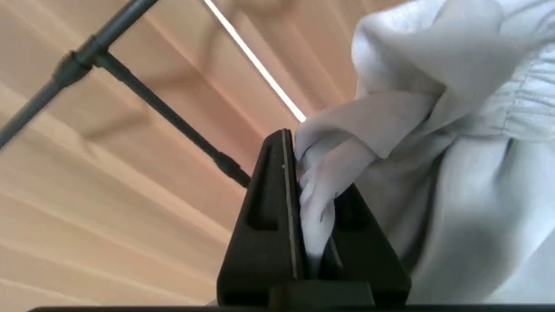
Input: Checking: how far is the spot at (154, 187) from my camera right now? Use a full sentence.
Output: The distance between the lens and the spot at (154, 187) is 30.0 inches.
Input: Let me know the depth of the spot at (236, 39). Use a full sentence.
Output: From where the picture was taken, the spot at (236, 39) is about 22.7 inches away.
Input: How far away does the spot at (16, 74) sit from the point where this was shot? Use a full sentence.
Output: In this image, the depth of the spot at (16, 74) is roughly 21.1 inches.
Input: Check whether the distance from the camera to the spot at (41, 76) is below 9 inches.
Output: No.
